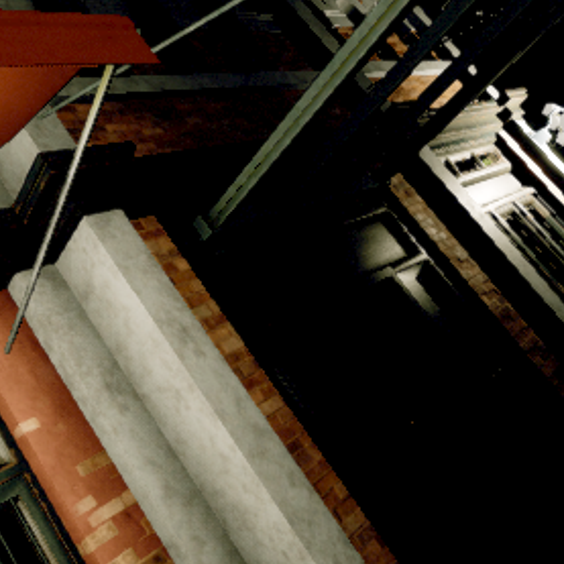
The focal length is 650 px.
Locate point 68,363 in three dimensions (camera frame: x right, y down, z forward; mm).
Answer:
(-1229, 469, 3539)

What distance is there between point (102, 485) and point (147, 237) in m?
1.57

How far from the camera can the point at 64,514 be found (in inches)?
127

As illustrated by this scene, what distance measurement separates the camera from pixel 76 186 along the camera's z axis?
365 cm

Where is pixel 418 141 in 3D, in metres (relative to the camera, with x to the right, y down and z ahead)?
(1.08, -1.16, 5.92)

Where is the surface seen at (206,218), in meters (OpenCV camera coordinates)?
(-0.53, -0.41, 4.35)

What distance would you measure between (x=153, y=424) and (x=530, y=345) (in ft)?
13.0

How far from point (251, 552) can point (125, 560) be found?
687 millimetres

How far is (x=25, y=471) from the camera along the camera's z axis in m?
3.28

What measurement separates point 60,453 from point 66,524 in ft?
1.23

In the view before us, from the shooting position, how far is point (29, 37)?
200cm

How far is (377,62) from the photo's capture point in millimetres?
7821

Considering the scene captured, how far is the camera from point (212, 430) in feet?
11.2

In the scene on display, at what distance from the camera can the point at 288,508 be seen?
130 inches

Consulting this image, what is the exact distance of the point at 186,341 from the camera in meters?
3.55

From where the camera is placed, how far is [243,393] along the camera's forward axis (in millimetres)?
3586
